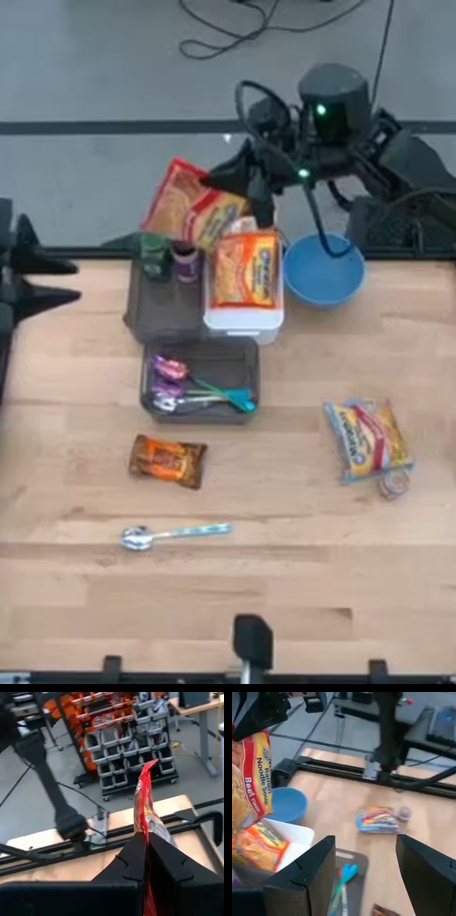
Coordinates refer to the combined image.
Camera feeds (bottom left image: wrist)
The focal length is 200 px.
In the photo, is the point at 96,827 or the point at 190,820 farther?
the point at 96,827

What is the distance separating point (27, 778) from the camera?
3798mm

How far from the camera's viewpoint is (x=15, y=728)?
26.9 cm

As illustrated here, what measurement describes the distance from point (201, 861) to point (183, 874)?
519 mm

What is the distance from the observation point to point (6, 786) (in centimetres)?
374.8

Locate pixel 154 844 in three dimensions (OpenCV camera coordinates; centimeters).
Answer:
(1.9, 1.8, 8.6)

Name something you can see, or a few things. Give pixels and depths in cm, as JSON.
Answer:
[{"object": "noodle packet", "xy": [143, 810], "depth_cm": 11.0}]

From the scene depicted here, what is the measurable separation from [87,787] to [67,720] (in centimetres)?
88.8

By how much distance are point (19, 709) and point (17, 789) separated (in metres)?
3.567

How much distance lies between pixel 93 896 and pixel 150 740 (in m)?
2.210

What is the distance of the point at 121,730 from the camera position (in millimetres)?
2092

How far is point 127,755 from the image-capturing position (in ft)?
7.066

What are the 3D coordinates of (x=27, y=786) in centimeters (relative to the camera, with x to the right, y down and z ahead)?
(-142.8, -29.9, 349.0)

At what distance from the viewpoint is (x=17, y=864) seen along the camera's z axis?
717 millimetres

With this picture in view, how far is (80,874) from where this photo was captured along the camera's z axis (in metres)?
0.610

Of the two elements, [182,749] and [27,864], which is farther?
[182,749]

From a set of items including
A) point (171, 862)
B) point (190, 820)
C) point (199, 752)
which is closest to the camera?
point (171, 862)

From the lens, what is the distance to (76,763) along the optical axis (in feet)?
10.898
